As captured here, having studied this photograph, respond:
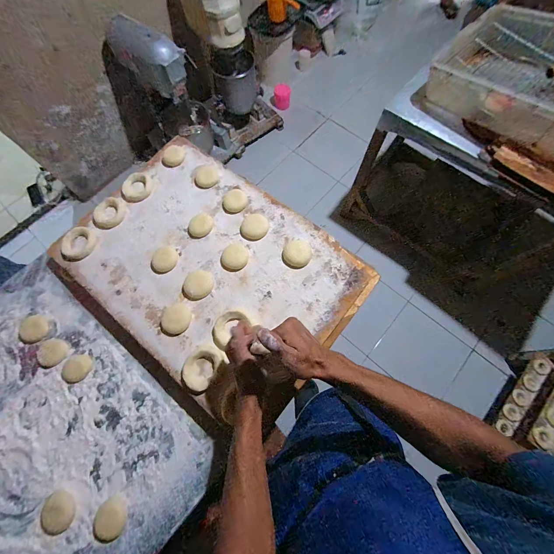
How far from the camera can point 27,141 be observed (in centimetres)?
140.4

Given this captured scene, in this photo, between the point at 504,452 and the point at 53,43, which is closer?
the point at 504,452

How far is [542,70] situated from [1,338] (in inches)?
69.27

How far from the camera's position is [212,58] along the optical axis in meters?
1.480

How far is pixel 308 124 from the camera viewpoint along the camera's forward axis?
6.374ft

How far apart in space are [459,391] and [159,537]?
5.306 ft

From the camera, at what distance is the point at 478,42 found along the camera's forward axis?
1.004 m

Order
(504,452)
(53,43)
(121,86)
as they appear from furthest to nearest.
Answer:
(121,86)
(53,43)
(504,452)

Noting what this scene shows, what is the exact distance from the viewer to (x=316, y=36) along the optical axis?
7.017 feet

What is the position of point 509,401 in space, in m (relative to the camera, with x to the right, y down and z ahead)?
(0.952, 0.509, 1.071)

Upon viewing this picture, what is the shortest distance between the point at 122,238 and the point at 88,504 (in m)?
0.499

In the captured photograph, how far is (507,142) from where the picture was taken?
2.771 feet

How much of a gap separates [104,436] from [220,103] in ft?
5.840

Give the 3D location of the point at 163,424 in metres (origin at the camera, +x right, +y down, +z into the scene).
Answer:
(-0.216, 0.281, 0.498)

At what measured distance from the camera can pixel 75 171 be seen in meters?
1.614

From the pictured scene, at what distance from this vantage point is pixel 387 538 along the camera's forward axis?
35.7 centimetres

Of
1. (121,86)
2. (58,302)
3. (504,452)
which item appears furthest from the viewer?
(121,86)

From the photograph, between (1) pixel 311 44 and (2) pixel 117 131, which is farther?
(1) pixel 311 44

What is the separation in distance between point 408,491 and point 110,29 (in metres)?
2.039

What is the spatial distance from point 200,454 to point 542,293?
1.852 m

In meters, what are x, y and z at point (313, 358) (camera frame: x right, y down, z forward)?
(0.051, 0.112, 0.360)

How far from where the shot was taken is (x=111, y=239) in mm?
582

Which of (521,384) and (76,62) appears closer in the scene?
(521,384)
